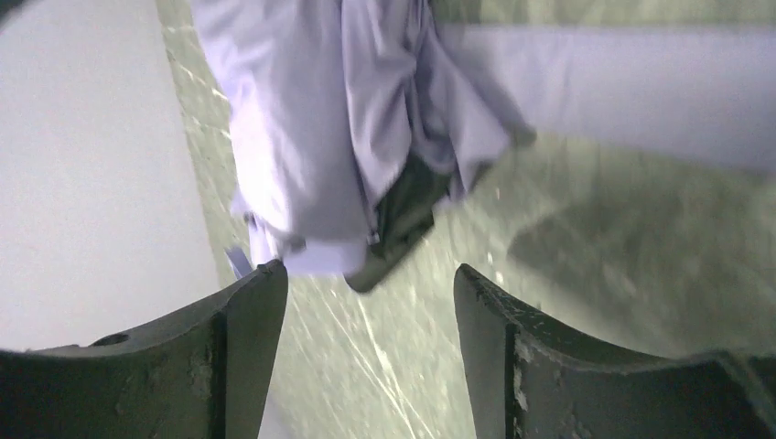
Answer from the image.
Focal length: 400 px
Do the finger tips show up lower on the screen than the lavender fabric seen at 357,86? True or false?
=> True
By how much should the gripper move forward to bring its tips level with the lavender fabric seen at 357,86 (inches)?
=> 1.5 in
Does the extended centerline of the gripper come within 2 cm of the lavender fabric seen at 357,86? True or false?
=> False
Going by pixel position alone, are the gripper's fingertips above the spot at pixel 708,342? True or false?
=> True
